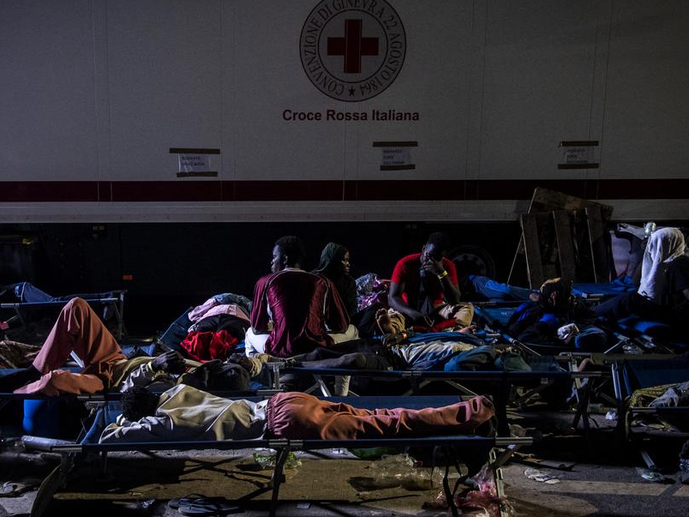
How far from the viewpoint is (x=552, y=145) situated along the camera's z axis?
6.95m

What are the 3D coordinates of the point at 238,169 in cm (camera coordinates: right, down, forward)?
(-104, -88, 679)

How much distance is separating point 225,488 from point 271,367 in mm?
783

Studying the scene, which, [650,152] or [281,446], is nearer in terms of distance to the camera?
[281,446]

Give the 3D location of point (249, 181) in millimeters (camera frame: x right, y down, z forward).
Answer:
(-935, -762, 6807)

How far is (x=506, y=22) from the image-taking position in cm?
670

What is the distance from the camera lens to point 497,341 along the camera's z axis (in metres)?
5.04

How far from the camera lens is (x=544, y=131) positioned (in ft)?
22.7

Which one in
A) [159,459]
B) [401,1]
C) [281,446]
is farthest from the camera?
[401,1]

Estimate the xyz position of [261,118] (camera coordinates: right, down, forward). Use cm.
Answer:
(-81, -136, 673)

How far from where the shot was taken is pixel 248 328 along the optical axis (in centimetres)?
566

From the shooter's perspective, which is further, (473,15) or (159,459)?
(473,15)

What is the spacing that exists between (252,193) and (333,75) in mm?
1394

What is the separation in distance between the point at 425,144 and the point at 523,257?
1.57 m

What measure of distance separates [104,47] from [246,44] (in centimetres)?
135

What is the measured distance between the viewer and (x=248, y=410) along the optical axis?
355 cm

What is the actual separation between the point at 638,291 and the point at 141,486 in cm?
428

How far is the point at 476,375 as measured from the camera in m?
4.19

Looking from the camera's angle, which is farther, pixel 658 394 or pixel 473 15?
pixel 473 15

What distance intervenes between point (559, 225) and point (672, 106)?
167 centimetres

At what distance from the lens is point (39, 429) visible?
165 inches

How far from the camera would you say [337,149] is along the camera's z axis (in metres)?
6.80

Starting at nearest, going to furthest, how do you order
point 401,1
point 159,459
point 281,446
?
point 281,446 → point 159,459 → point 401,1
